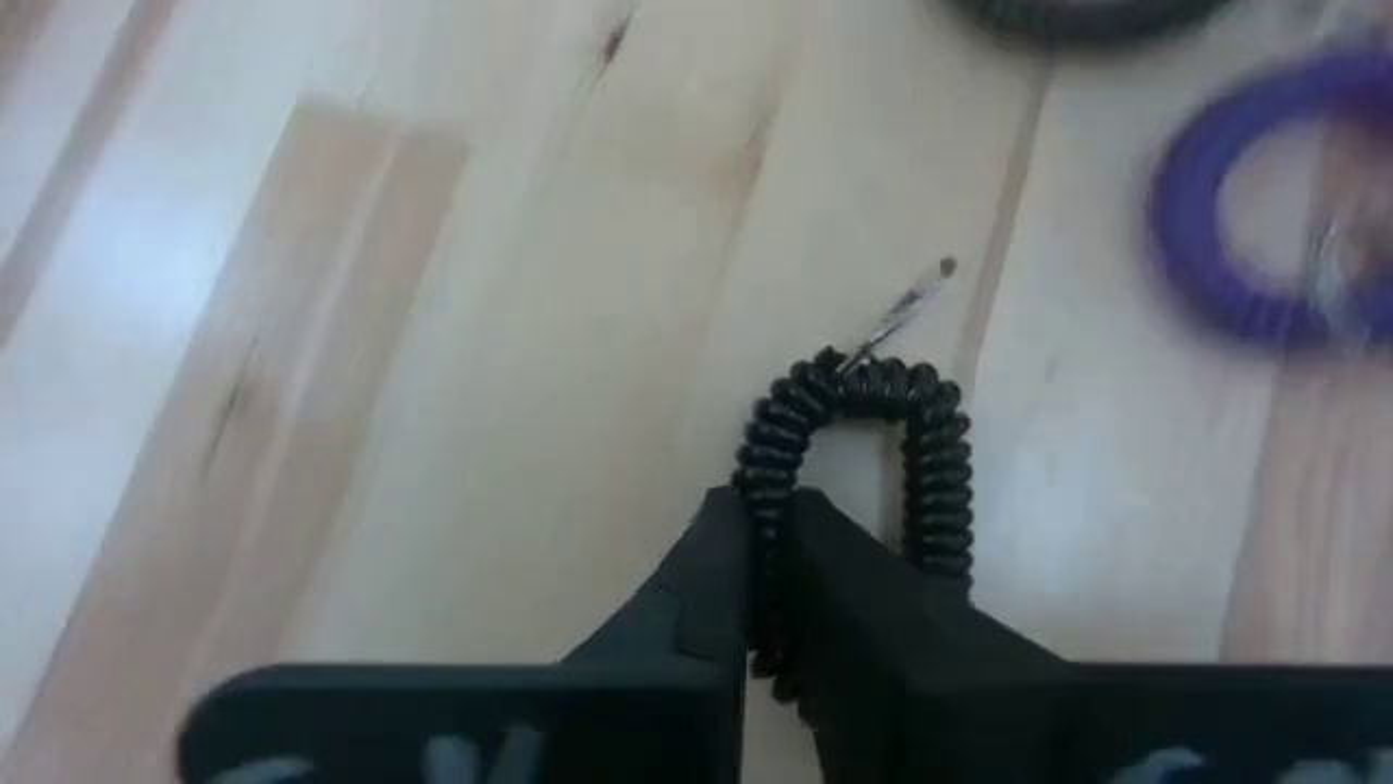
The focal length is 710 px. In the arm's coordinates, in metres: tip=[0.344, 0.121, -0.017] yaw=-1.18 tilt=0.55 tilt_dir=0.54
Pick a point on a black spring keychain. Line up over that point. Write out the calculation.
Black spring keychain: at (860, 445)
Where the gripper would land: (765, 517)
Gap right in the picture ≈ 0.014 m
Gap up in the picture ≈ 0.010 m
Picture right, in the arm's axes = (cos(yaw), sin(yaw)) = (cos(-1.18), sin(-1.18)) = (0.381, -0.925)
Picture up, in the arm's axes = (-sin(yaw), cos(yaw)) = (0.925, 0.381)
Move = gap right × picture right + gap up × picture up = 0.014 × (0.381, -0.925) + 0.010 × (0.925, 0.381) = (0.015, -0.009) m
Target = tip + move = (0.344, 0.121) + (0.015, -0.009) = (0.359, 0.112) m
Distance to move = √(0.015² + (-0.009)²) = 0.017 m
Lined up before the move (within 0.02 m)? 0.017 < 0.02, so yes
